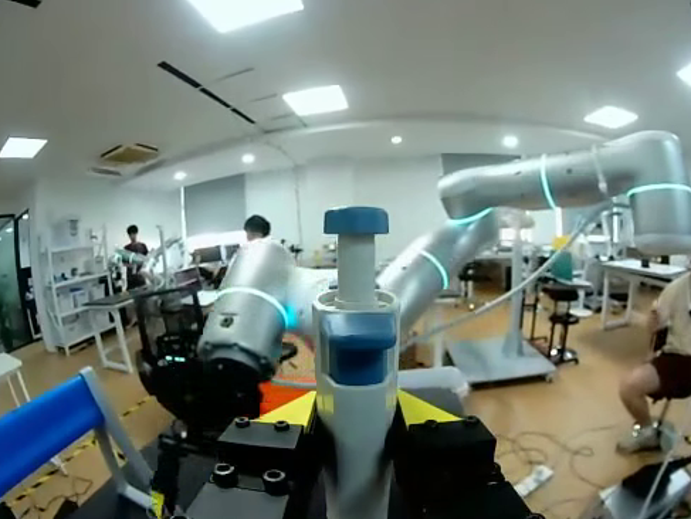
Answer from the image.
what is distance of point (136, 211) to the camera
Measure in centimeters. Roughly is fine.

Its depth is about 473 cm.

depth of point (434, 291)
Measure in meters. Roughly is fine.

Around 0.48 m.

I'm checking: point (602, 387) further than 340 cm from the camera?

no

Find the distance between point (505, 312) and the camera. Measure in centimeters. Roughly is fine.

I'd say 357 cm.

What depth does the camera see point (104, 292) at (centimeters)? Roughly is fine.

Point (104, 292) sits about 369 cm away.

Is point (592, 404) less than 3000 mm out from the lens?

yes

